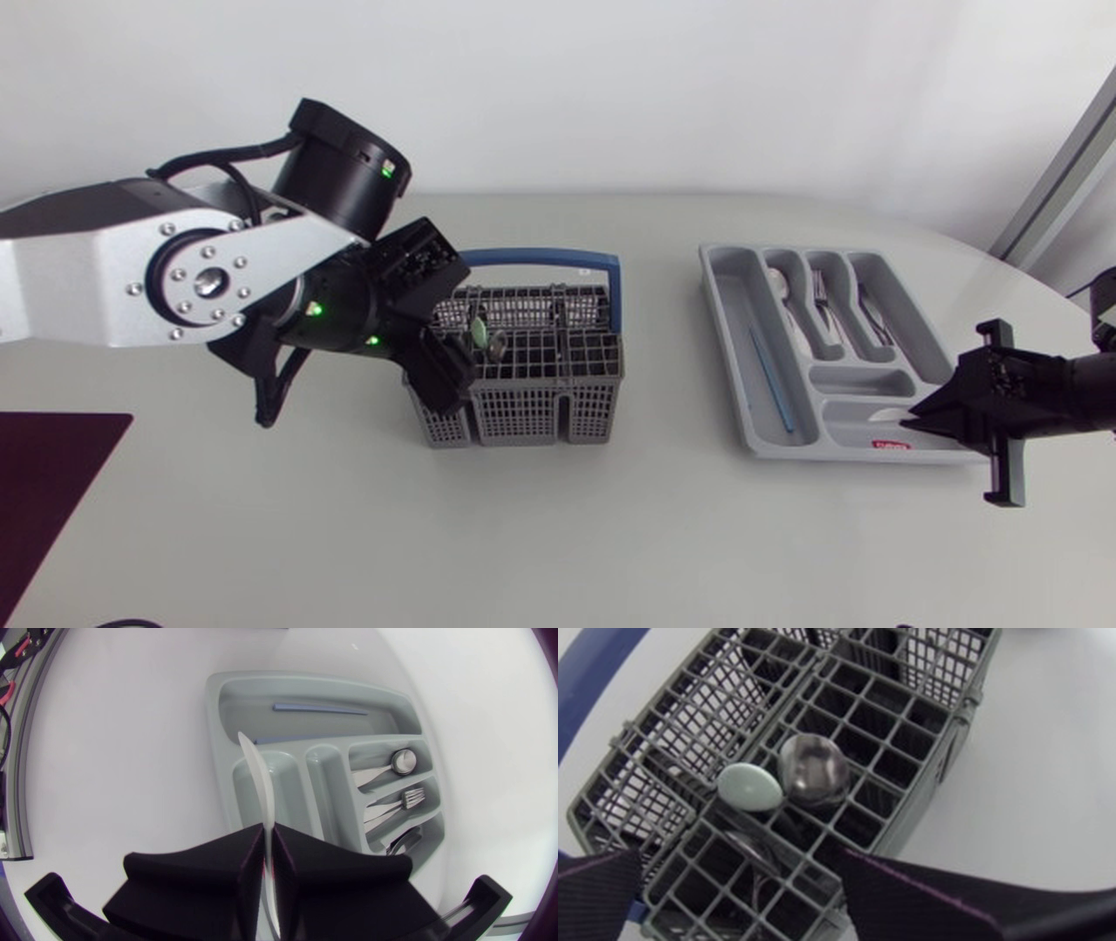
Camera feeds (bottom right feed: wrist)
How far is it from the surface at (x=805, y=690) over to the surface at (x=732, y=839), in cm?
That's roughly 7.8 centimeters.

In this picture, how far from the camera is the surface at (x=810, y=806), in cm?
It's about 15.3 centimeters away.

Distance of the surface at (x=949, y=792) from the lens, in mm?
Looks like 275 millimeters.

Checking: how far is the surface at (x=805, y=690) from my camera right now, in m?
0.180 meters from the camera.

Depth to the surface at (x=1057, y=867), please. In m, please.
Estimated at 0.243 meters.

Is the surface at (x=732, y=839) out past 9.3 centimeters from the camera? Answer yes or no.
Yes

